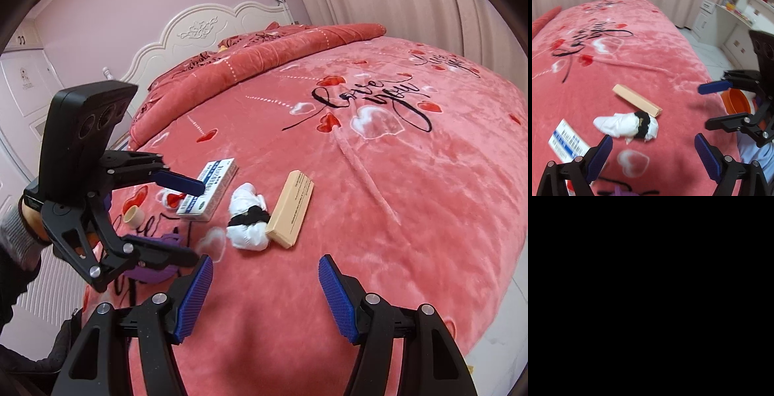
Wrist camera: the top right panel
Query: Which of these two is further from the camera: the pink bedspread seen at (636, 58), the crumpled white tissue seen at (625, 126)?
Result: pink bedspread
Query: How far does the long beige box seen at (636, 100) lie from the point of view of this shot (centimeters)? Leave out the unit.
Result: 17.7
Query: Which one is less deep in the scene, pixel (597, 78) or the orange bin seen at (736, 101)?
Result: pixel (597, 78)
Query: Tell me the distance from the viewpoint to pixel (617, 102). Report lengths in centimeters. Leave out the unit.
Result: 19.8
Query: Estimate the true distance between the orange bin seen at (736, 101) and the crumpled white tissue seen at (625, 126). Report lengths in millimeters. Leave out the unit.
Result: 739
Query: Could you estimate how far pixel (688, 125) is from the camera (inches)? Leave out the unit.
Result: 7.6
